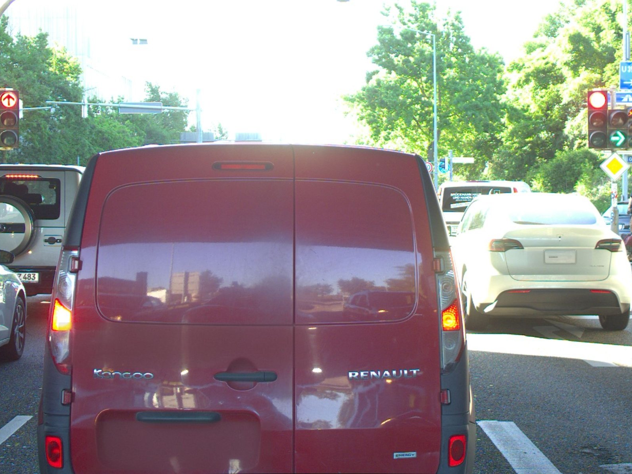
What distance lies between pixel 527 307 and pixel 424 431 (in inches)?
392

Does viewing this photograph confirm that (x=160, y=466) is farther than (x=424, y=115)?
No

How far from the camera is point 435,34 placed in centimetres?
7383

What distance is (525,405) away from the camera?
1035 cm

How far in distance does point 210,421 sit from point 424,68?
6822cm

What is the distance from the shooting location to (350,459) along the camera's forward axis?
510 centimetres

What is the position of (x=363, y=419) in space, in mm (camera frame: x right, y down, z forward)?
(177, 682, 5092)

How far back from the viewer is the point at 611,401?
34.9ft

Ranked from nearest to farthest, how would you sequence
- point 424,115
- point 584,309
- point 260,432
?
point 260,432, point 584,309, point 424,115

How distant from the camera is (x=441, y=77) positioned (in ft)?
232

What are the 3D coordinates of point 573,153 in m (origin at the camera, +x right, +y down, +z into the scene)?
(15.01, -4.84, 78.97)

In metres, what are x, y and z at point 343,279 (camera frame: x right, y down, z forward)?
(0.10, 0.16, 5.10)

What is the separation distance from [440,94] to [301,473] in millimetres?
71100

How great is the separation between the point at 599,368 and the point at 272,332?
8.16 metres

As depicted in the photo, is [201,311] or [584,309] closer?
[201,311]

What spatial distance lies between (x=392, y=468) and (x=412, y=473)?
0.08 metres

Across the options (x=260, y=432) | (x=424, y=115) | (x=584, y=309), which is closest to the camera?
(x=260, y=432)

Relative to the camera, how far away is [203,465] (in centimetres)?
505

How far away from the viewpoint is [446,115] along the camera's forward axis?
249ft

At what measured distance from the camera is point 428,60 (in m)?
72.3

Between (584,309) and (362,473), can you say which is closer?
(362,473)

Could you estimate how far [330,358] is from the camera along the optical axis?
5.06 metres

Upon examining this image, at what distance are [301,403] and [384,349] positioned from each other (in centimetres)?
37
